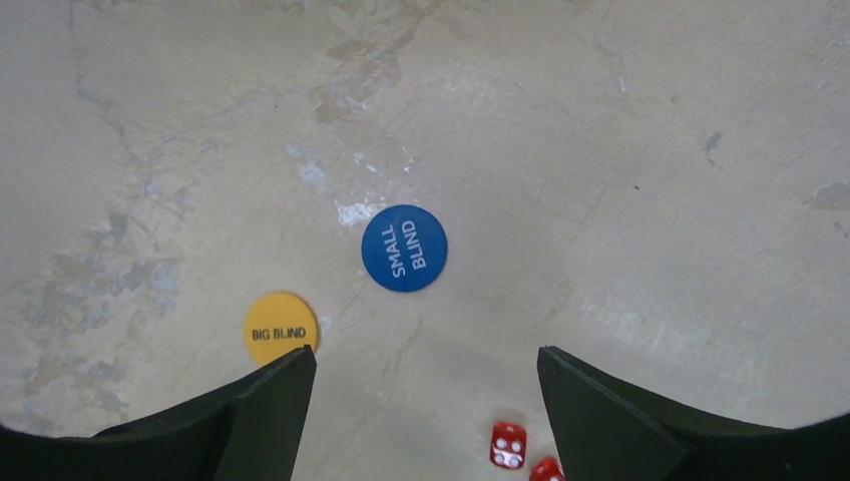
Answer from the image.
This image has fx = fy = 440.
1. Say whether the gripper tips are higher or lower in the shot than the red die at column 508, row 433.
Higher
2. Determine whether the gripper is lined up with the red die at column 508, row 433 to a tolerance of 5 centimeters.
No
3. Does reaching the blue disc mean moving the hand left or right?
Left
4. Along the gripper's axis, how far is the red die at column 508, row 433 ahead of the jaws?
Roughly 1.5 centimeters
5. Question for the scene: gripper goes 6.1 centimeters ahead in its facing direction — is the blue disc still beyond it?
Yes
